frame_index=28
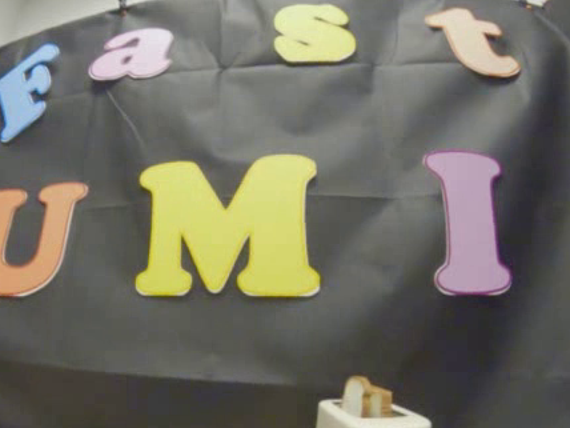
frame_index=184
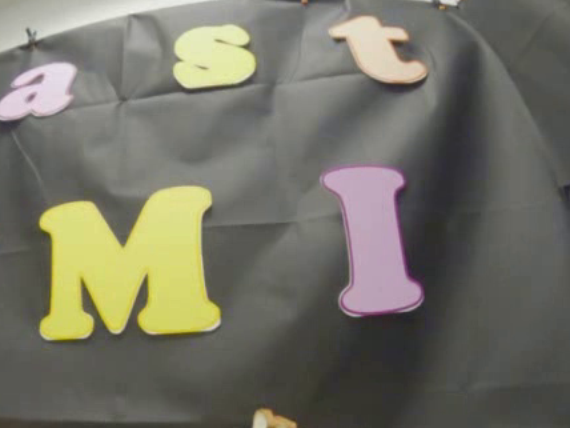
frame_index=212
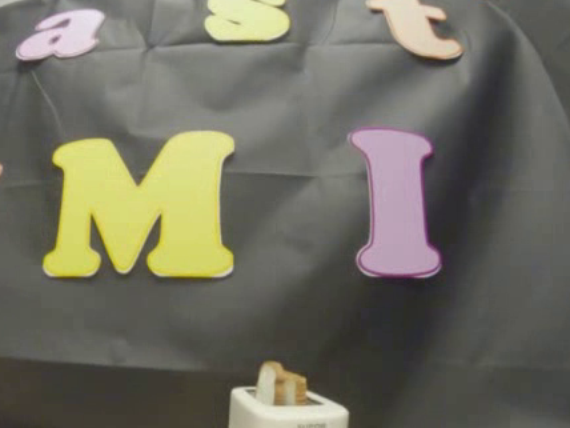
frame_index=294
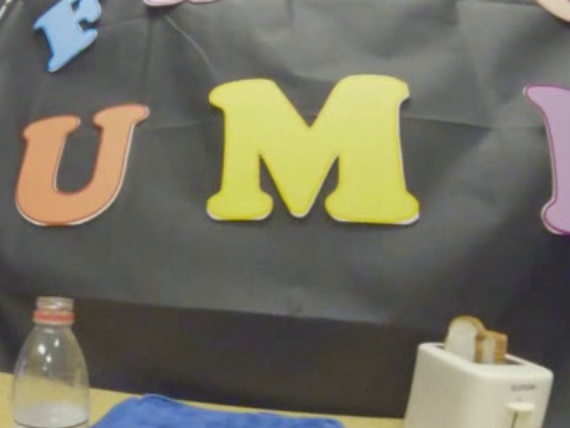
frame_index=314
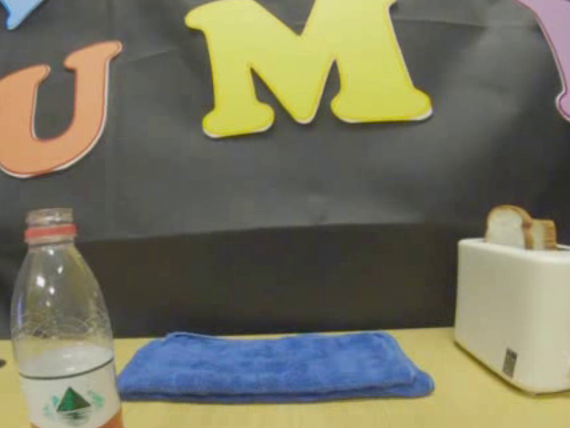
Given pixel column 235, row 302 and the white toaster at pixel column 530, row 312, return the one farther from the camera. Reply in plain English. Depth comparison of pixel column 235, row 302 and the white toaster at pixel column 530, row 312: the farther is pixel column 235, row 302.
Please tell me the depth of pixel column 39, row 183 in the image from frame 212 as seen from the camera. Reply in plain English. The distance from the camera to pixel column 39, row 183 in the image from frame 212 is 793 mm.
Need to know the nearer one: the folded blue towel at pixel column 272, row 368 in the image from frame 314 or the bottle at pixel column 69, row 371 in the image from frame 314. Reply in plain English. Of the folded blue towel at pixel column 272, row 368 in the image from frame 314 and the bottle at pixel column 69, row 371 in the image from frame 314, the shallower in depth is the bottle.
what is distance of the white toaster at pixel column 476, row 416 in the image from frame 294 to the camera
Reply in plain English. The white toaster at pixel column 476, row 416 in the image from frame 294 appears at a camera distance of 398 mm.
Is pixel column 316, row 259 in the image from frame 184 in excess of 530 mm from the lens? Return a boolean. True
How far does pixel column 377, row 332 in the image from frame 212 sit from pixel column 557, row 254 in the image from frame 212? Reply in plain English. Measured in 3D, the distance from pixel column 557, row 254 in the image from frame 212 to pixel column 377, row 332 in the image from frame 212 is 409 mm.
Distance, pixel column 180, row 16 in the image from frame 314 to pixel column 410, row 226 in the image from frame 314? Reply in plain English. The distance separating pixel column 180, row 16 in the image from frame 314 and pixel column 410, row 226 in the image from frame 314 is roughly 600 mm.
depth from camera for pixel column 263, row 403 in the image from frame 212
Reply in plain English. Pixel column 263, row 403 in the image from frame 212 is at a depth of 533 mm.
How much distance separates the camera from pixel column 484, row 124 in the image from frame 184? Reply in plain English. The image puts pixel column 484, row 124 in the image from frame 184 at a depth of 865 mm.
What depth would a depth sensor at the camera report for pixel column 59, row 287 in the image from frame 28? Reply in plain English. Along the camera's viewing axis, pixel column 59, row 287 in the image from frame 28 is 818 mm out.
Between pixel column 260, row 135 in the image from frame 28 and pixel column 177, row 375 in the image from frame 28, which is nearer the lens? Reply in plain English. When pixel column 177, row 375 in the image from frame 28 and pixel column 260, row 135 in the image from frame 28 are compared by distance to the camera, the closer is pixel column 177, row 375 in the image from frame 28.
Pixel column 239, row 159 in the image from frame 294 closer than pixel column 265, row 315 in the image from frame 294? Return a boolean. False
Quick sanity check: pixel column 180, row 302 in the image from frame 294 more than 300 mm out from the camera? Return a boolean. True
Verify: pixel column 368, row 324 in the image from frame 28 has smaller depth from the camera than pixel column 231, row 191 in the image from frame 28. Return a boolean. True
